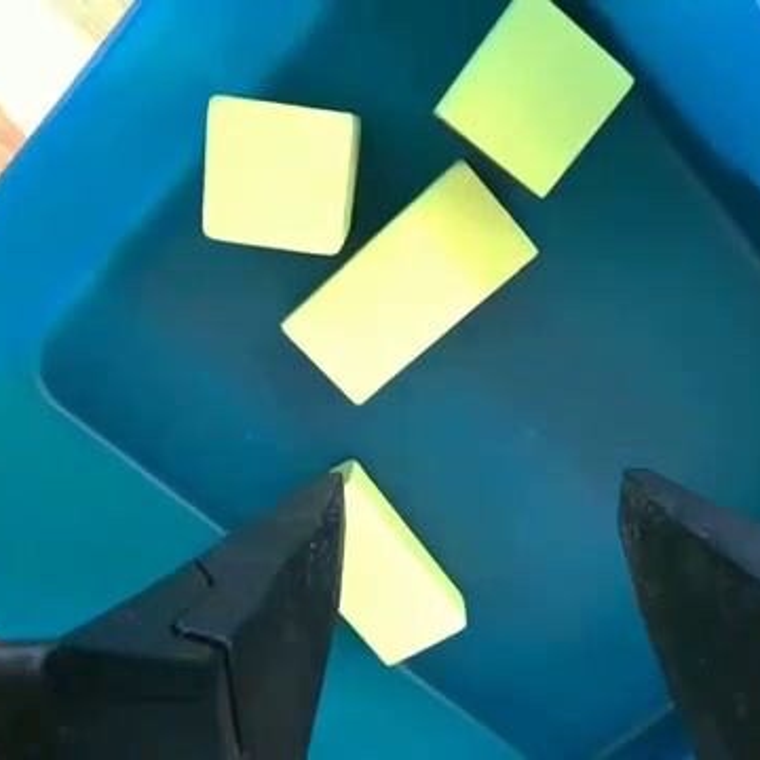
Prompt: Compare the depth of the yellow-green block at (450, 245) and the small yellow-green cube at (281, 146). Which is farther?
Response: The yellow-green block

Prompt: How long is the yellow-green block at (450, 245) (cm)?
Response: ~6.0 cm

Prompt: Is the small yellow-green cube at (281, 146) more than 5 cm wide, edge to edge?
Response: No

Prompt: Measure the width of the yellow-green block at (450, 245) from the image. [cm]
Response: ~2.9 cm

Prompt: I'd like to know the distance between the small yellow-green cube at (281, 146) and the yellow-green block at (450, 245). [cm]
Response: ~4.7 cm

